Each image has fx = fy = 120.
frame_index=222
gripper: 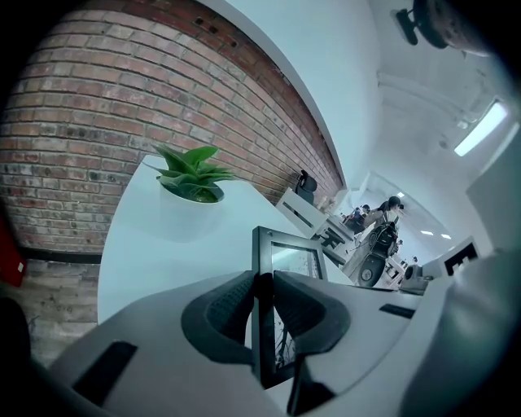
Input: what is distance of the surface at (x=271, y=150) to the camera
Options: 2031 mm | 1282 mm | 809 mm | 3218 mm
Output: 809 mm
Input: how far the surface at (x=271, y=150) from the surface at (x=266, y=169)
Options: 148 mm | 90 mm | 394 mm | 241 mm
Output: 148 mm
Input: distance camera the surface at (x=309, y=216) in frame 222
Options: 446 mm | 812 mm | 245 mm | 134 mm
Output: 812 mm
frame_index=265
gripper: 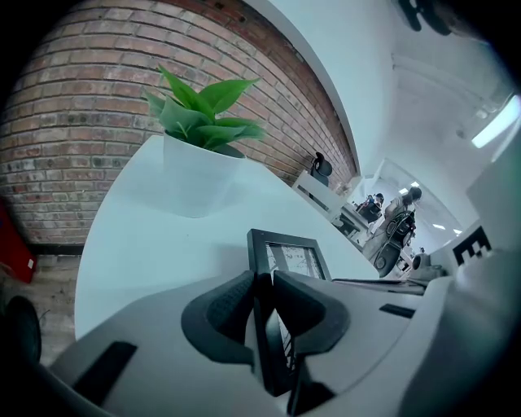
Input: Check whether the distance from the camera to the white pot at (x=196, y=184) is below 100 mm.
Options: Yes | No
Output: No
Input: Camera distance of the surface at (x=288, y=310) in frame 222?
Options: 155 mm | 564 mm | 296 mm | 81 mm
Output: 81 mm
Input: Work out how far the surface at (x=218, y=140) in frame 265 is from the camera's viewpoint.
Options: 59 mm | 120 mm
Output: 120 mm
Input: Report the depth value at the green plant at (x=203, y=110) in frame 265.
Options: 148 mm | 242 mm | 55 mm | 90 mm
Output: 90 mm
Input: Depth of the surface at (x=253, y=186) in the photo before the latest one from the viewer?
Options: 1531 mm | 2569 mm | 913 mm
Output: 913 mm
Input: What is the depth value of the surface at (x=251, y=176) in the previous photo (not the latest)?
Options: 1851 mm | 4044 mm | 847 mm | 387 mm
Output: 847 mm
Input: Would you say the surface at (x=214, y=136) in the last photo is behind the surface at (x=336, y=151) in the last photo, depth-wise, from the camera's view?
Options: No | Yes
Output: No
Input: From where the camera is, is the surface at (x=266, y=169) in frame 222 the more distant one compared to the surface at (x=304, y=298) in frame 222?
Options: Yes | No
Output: Yes
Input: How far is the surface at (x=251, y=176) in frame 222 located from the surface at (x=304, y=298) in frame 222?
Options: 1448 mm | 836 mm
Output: 836 mm
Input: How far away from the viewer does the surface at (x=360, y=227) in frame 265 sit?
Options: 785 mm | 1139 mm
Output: 1139 mm
